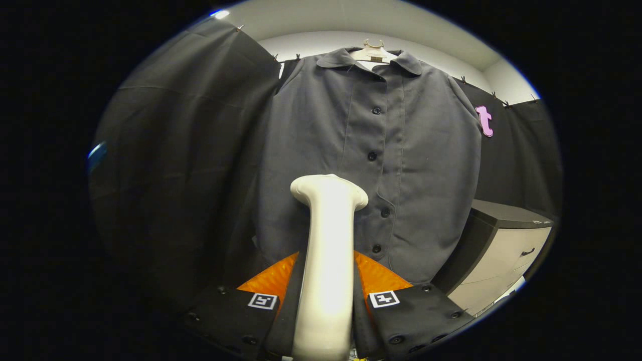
- What's the range from the camera to the point at (242, 123)?
- Somewhere near 33.0 inches.
- distance the shirt at (371, 160) and the garment steamer at (327, 250)
- I'd say 8.7 inches.
- Guess how far the shirt at (371, 160) is from the lens.
- It's roughly 11.1 inches from the lens.
- What's the camera's distance to the garment steamer at (327, 250)?
- Its depth is about 4.0 inches.
- Tell me whether the point at (229, 132) is closer to the camera than the point at (453, 263). Yes or no?
- no
- Camera-to-point at (309, 126) range?
- About 11.8 inches.
